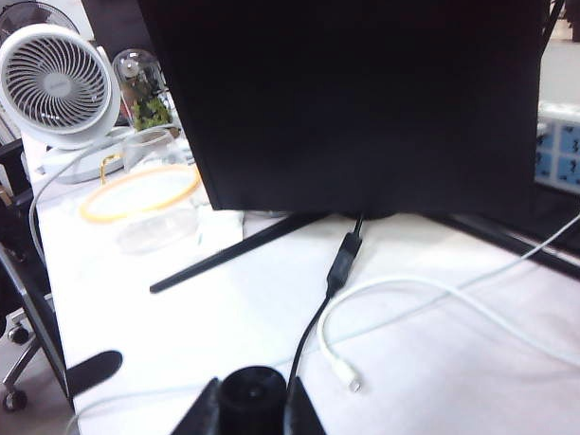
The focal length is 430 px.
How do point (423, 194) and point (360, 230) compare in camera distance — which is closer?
point (423, 194)

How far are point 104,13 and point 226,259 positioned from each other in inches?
72.96

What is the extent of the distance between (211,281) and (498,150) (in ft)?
1.078

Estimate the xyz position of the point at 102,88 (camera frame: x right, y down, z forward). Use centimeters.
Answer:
(-37.9, -26.2, 88.7)

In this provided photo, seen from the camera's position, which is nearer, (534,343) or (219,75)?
(534,343)

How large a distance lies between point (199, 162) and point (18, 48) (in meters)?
0.530

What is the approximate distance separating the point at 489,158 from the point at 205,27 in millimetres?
292

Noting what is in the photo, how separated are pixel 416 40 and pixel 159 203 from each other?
13.44 inches

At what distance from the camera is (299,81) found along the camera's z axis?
412 mm

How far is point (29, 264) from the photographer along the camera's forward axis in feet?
3.354

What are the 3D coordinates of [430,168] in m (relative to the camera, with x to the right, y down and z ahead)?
(0.137, -0.048, 0.417)

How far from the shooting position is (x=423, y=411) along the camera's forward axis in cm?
30.6

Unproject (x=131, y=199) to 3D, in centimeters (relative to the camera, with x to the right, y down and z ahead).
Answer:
(-22.4, -2.5, 61.4)

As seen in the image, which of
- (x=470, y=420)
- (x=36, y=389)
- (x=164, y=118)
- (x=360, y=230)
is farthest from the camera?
(x=36, y=389)

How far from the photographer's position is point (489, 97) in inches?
14.12

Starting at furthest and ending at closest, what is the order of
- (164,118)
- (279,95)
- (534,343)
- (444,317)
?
(164,118)
(279,95)
(444,317)
(534,343)

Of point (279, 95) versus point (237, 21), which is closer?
point (237, 21)

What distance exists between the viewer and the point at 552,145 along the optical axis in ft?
1.645

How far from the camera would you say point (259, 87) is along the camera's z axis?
0.432 meters

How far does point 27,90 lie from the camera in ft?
2.722

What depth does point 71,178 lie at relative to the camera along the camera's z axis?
89.2cm

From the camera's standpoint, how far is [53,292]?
55.1 cm

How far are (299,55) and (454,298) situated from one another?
0.266m
